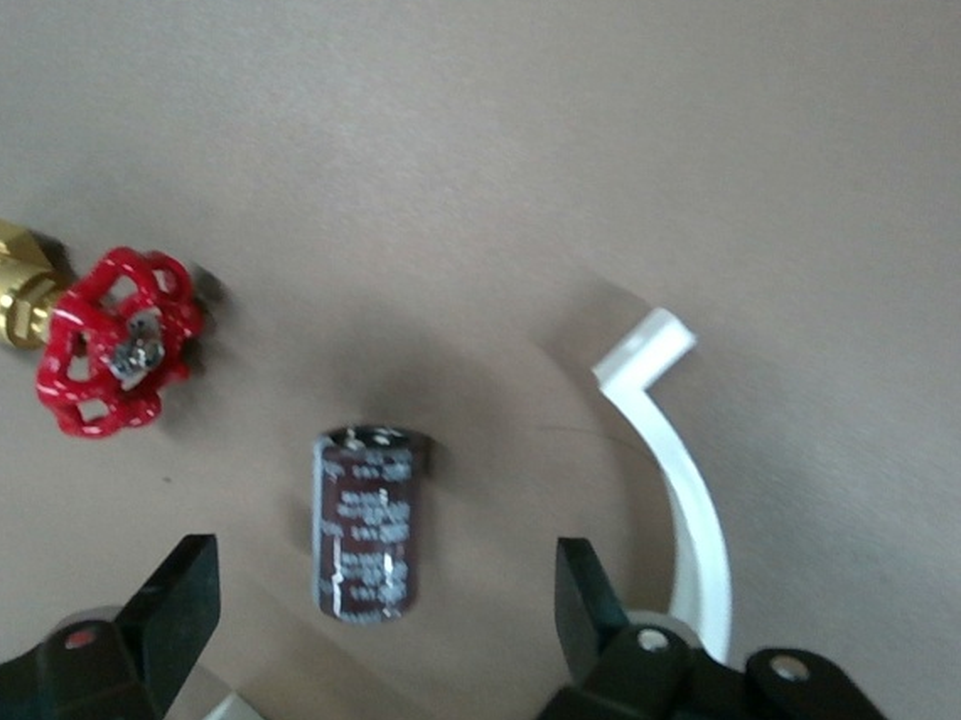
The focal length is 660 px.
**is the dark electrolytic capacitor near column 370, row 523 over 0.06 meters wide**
no

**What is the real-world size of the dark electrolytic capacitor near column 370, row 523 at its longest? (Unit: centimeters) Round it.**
5 centimeters

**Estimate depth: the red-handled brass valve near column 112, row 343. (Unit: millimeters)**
153 millimeters

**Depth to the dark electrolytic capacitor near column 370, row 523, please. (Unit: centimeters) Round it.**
17 centimeters

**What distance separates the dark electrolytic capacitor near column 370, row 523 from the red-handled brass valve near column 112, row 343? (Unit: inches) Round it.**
3 inches

